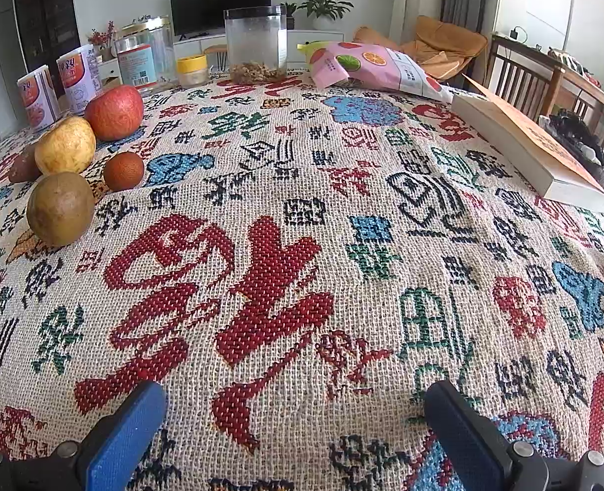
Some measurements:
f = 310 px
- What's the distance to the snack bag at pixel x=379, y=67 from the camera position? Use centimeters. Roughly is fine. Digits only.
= 33
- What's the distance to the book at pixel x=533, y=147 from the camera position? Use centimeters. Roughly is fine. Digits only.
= 23
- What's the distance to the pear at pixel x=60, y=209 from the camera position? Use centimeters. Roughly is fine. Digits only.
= 14
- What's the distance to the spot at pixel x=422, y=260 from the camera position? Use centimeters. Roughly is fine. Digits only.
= 15
